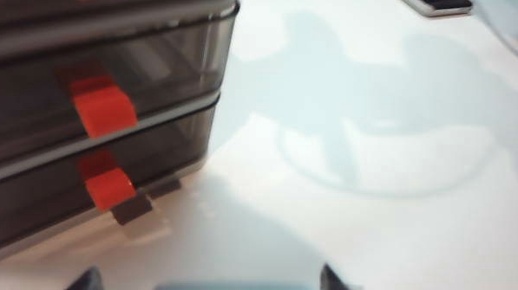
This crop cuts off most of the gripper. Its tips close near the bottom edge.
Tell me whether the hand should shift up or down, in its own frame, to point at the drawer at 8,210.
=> You'd move down.
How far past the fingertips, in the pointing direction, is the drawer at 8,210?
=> Roughly 5.0 cm.
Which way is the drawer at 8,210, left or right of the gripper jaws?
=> That's left.
